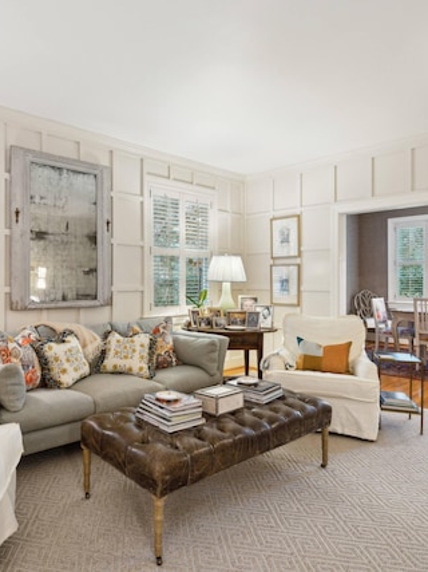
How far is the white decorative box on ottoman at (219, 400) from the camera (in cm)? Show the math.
Edge pixels: (201, 405), (243, 393)
Real size: about 25.6 cm
Size in the image = sqrt((243 - 201)^2 + (405 - 393)^2) = 44 px
Focal length: about 410 px
Distance from the camera = focal length * real size / size in the image = 410 * 25.6 / 44 = 238.5 cm
